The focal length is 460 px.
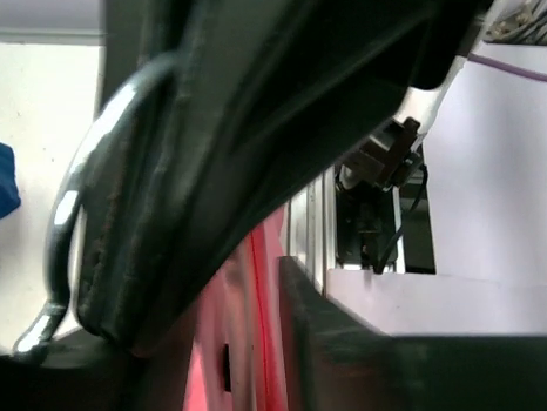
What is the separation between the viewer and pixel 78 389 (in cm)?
6.1

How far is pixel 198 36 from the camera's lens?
58 mm

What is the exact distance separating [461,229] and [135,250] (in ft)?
1.79

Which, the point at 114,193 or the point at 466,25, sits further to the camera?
the point at 466,25

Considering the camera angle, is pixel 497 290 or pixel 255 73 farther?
pixel 497 290

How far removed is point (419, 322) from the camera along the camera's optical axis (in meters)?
0.50

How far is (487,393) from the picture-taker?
32 mm

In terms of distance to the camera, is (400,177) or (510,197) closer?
(400,177)

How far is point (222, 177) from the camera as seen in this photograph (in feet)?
0.22

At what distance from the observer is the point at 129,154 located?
63 mm

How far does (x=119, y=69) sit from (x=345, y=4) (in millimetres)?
42

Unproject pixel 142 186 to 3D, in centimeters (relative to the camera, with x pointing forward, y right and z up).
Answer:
(6.3, -1.8, 0.3)

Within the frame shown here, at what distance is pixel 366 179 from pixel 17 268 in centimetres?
39.9

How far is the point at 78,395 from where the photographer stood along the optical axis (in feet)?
0.20

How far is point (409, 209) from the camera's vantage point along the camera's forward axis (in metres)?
0.56

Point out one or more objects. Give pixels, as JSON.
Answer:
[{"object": "hook", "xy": [72, 209]}]

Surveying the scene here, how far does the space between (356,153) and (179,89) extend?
39.9 cm

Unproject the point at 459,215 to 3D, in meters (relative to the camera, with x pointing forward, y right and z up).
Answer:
(0.562, 0.223, -0.012)
